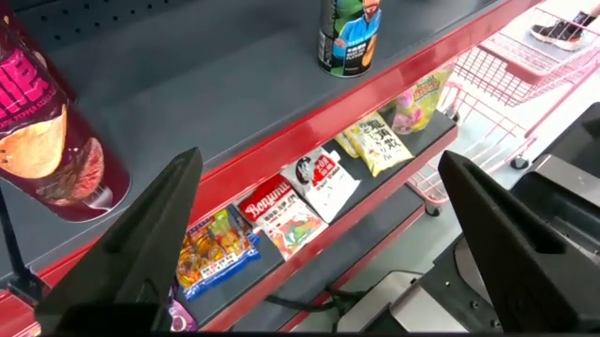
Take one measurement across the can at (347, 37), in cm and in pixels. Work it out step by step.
Physical span ~ 6.1 cm
Edges: (319, 36), (376, 39)
Span in the image = sqrt((376 - 319)**2 + (39 - 36)**2) = 57 px
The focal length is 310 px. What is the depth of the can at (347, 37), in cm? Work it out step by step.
Depth = focal length * physical span / span in the image = 310 * 6.1 / 57 = 33.2 cm
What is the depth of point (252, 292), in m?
0.63
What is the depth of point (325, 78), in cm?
36.1
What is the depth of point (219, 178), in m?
0.29
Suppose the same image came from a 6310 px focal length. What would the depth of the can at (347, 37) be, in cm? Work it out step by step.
Depth = focal length * physical span / span in the image = 6310 * 6.1 / 57 = 675.3 cm
